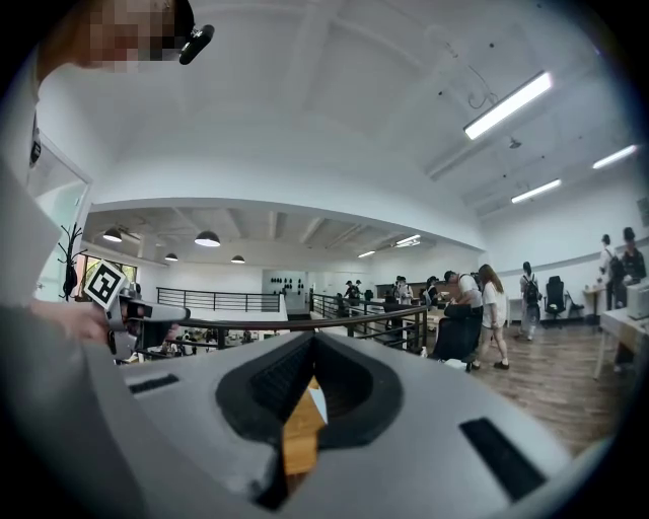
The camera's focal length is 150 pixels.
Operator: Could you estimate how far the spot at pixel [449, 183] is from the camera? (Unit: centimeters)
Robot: 259.3 centimeters
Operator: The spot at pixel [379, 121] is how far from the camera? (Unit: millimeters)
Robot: 1687 millimeters
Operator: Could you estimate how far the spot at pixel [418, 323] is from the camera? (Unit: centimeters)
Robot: 192.4 centimeters
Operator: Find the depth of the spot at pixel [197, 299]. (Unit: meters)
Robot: 5.567 meters
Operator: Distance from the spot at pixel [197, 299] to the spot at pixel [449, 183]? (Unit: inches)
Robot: 366.9 inches
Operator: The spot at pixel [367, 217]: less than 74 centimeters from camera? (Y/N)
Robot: N
